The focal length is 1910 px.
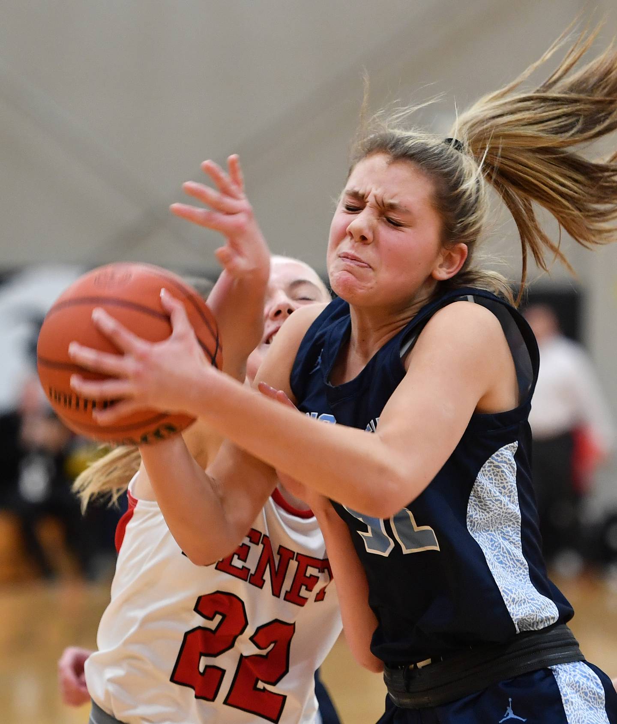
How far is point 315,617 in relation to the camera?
5.14 meters

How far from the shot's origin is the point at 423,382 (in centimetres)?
359

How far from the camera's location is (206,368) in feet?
10.7

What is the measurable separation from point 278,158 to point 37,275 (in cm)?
349

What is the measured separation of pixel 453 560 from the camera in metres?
3.95

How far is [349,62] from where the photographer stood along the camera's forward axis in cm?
2133

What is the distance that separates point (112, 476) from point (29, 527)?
11341mm

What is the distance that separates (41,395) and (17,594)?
222cm

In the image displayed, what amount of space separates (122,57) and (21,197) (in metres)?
1.89

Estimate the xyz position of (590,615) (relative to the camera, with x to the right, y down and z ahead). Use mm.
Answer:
(2163, 1944, 14633)

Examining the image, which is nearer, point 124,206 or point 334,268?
point 334,268

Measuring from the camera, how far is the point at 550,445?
60.3ft

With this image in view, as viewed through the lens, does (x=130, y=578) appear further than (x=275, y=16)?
No

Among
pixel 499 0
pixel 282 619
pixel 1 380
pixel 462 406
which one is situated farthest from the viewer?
pixel 499 0

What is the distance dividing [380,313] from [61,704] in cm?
652

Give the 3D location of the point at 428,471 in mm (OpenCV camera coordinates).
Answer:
(216, 198, 3445)

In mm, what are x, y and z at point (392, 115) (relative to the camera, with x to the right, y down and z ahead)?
(216, -631, 4879)

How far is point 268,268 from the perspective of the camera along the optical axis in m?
4.34

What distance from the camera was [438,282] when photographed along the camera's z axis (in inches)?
173

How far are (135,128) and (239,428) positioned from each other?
17.7 meters

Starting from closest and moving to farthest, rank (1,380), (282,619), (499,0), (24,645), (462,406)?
(462,406), (282,619), (24,645), (1,380), (499,0)

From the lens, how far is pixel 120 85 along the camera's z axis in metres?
20.6
